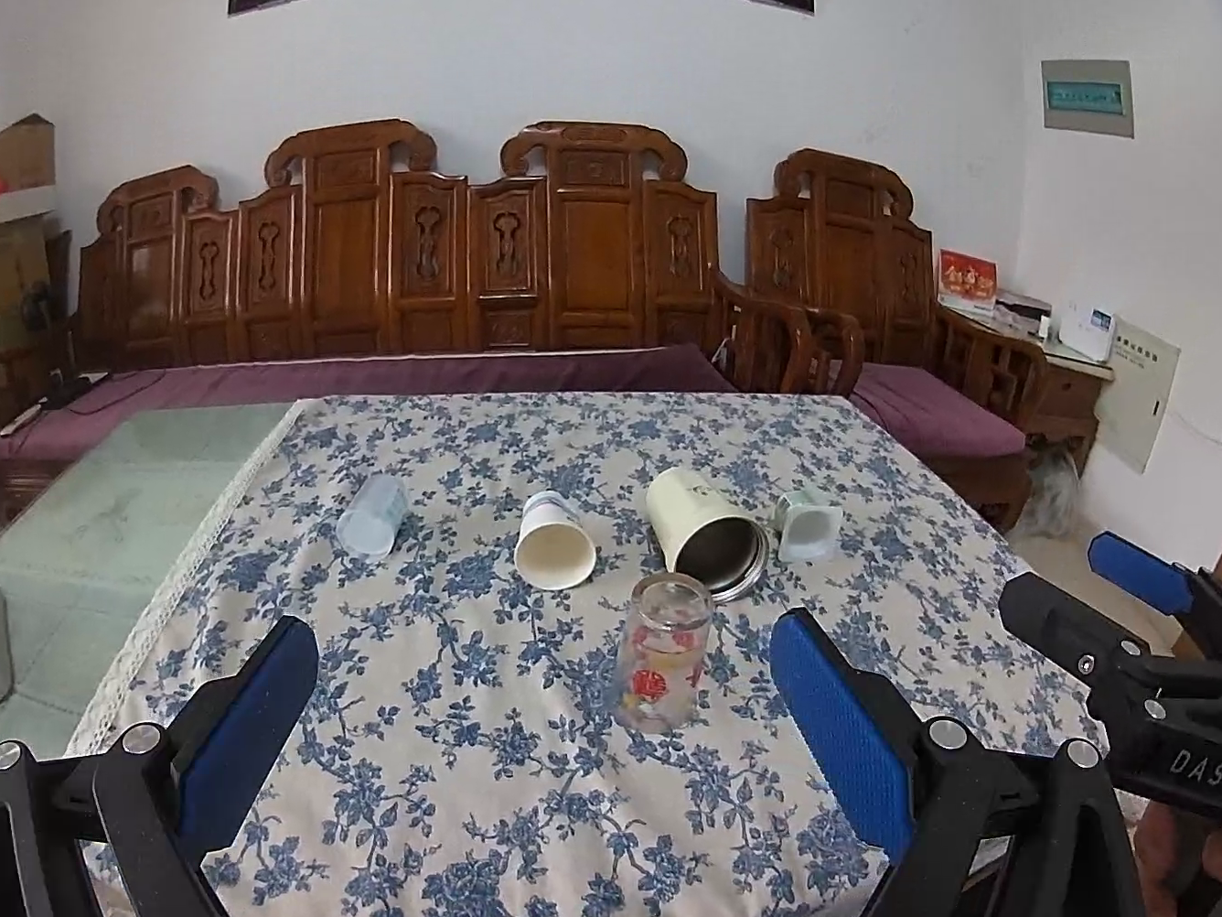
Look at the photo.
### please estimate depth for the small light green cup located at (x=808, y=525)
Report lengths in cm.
52.7cm

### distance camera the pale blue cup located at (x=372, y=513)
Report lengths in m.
0.520m

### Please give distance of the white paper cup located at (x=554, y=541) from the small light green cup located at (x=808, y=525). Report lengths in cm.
26.2cm

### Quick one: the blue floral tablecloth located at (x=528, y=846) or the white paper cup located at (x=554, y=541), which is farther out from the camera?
The white paper cup

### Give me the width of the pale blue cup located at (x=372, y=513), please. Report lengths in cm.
5.6cm

